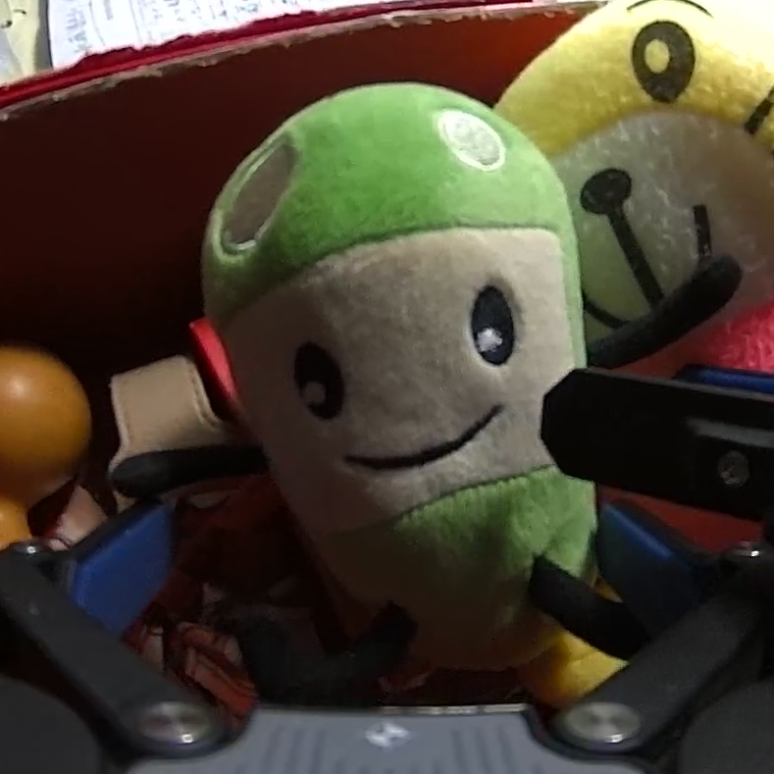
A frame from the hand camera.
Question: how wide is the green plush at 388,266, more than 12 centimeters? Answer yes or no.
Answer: No.

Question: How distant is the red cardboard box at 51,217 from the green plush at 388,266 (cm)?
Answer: 12.2 centimeters.

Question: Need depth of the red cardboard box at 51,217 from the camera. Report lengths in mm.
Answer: 194 millimeters.

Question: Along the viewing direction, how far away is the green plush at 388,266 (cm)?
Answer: 12.7 centimeters.

